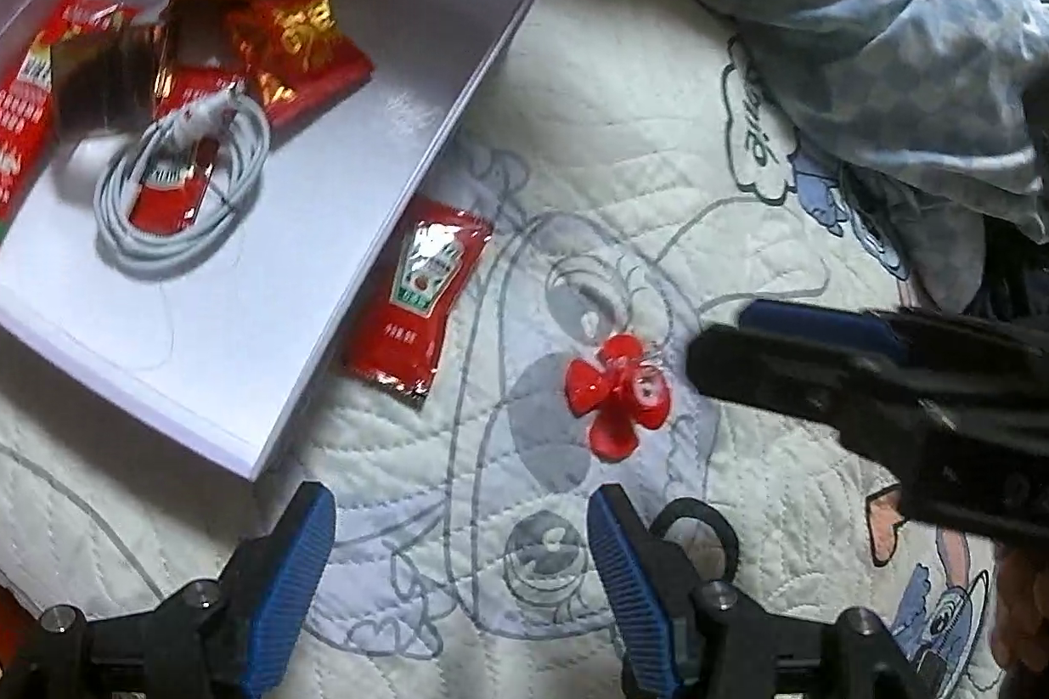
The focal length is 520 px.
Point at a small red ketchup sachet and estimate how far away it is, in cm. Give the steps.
Position in the image: (397, 338)
Edge pixels: (376, 283), (449, 312)
Apparent size = sqrt((449 - 376)**2 + (312 - 283)**2) = 79 px
True size ~ 3.1 cm
Distance from the camera = focal length * true size / apparent size = 520 * 3.1 / 79 = 20.4 cm
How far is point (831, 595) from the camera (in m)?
0.24
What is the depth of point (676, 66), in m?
0.27
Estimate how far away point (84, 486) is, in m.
0.15
